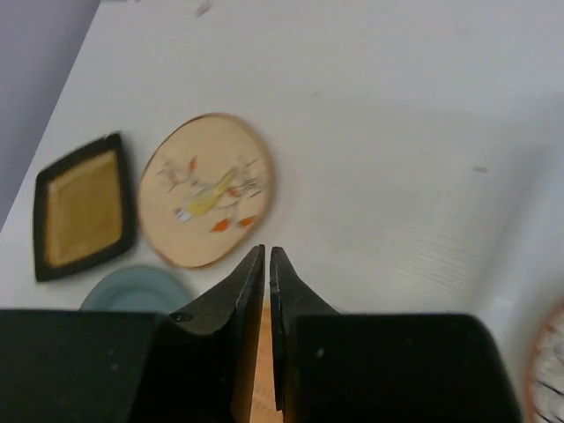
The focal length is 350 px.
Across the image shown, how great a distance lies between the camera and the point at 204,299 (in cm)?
9.0

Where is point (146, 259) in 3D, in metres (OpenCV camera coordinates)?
(-0.185, 0.058, 0.468)

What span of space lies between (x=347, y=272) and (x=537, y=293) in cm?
16.6

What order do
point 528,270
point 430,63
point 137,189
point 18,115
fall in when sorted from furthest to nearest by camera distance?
1. point 18,115
2. point 137,189
3. point 430,63
4. point 528,270

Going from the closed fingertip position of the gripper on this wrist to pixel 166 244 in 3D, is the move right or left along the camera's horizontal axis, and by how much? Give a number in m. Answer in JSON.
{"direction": "left", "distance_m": 0.141}

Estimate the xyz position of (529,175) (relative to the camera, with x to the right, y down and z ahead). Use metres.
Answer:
(0.229, -0.038, 0.317)

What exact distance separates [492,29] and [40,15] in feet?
2.33

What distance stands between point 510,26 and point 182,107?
0.41m

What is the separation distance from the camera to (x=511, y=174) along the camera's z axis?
323 mm

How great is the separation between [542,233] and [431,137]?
13.5 cm

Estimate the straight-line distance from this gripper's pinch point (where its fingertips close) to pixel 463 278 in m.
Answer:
0.25

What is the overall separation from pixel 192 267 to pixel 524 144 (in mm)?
374

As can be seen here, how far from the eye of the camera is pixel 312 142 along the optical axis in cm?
41.2

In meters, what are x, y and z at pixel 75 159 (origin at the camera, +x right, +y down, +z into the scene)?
(-0.331, -0.091, 0.547)

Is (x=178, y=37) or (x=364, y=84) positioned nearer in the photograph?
(x=364, y=84)

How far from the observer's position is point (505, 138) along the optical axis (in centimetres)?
33.1

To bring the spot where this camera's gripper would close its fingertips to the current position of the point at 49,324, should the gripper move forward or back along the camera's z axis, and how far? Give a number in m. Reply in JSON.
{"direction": "back", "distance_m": 0.116}

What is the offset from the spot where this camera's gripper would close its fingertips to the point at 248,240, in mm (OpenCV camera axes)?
(-35, 12, 267)

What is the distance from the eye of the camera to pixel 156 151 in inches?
19.05

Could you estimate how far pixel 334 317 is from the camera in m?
0.04

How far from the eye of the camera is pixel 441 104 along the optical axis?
362 mm

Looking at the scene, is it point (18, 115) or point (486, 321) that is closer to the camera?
point (486, 321)

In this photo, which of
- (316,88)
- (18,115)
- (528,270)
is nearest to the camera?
(528,270)

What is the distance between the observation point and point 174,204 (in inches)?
18.18

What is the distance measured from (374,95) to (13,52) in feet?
2.02

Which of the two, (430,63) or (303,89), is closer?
(430,63)

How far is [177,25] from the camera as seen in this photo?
0.55 m
